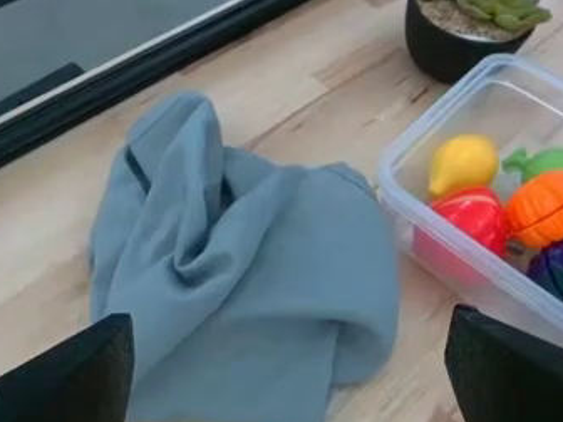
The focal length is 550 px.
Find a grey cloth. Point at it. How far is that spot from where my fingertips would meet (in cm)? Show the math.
Where the fingertips would meet: pixel (286, 334), depth ≈ 11.0 cm
Grey cloth: pixel (232, 268), depth ≈ 28.0 cm
Forward = object depth - fingertip depth = 28.0 - 11.0 = 17.0 cm
Right of the fingertips ≈ -1.2 cm
Down from the fingertips ≈ -0.4 cm
Distance = √(forward² + right² + down²) = √(17.0² + (-1.2)² + (-0.4)²) = 17.0 cm
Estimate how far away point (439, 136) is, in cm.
37.1
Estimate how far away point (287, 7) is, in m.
0.501
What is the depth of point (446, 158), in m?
0.371
